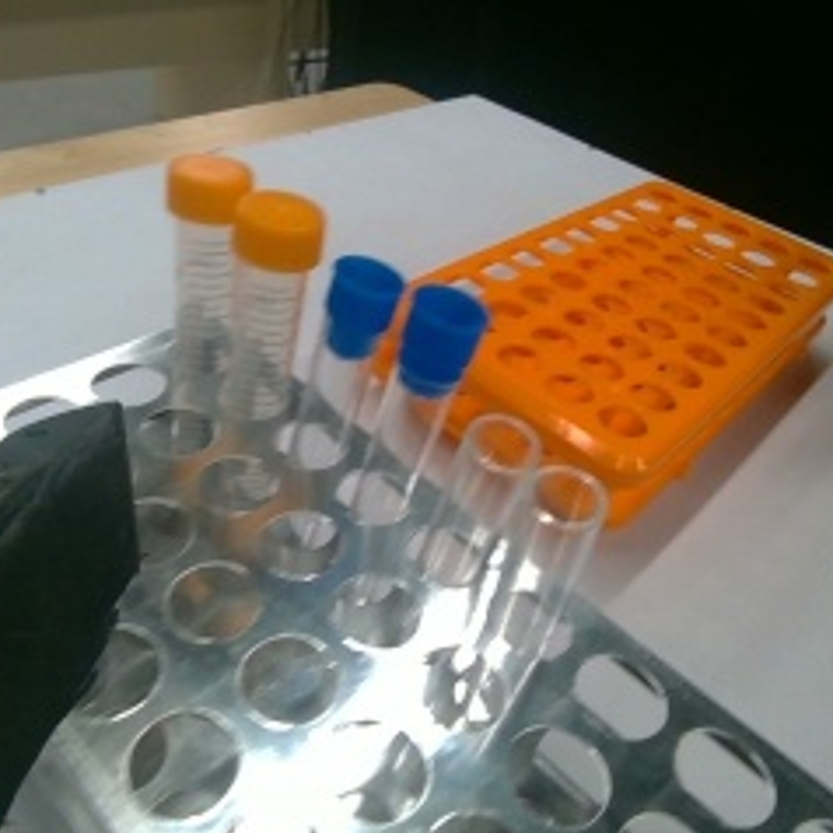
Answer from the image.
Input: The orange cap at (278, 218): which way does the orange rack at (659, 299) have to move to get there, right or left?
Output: left
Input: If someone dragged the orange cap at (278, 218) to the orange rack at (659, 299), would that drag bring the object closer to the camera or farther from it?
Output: farther
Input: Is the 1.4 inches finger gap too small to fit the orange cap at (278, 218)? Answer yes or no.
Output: no
